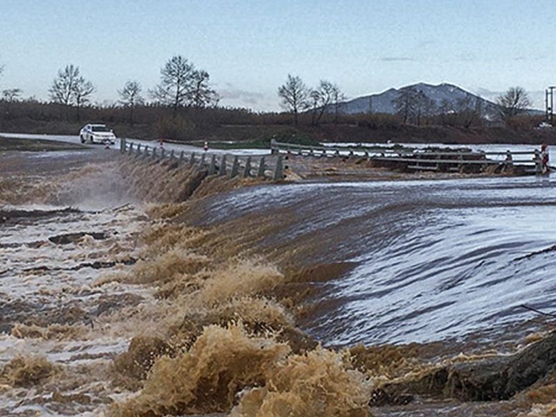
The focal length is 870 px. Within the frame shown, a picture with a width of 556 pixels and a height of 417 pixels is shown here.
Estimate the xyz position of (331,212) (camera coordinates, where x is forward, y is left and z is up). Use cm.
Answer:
(1596, -97, -8)

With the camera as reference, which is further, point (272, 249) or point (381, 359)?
point (272, 249)

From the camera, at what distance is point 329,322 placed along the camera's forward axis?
916cm

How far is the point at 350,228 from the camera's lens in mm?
13805

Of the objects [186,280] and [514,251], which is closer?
[514,251]

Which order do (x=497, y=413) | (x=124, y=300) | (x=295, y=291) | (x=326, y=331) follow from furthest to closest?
1. (x=124, y=300)
2. (x=295, y=291)
3. (x=326, y=331)
4. (x=497, y=413)

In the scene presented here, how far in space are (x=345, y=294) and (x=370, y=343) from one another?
2.01 m

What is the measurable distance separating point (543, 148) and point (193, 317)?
23127 millimetres

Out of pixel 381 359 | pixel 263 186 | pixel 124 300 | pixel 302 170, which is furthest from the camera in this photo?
pixel 302 170

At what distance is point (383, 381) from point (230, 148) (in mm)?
50284

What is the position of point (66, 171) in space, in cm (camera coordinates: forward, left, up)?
(3853, 935, 166)

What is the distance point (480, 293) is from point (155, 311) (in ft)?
15.4

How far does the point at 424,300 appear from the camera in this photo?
884 centimetres

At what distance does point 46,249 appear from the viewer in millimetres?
18469

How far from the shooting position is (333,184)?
23.2 m

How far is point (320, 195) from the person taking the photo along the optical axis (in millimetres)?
18891

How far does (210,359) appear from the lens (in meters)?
7.16

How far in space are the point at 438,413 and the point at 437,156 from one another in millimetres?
31476

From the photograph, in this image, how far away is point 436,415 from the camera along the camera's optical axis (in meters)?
5.29

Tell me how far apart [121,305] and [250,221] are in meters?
4.98

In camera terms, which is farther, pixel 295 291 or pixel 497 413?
pixel 295 291

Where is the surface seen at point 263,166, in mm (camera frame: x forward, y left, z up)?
(25141, 431, 1222)

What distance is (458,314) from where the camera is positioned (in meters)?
7.96
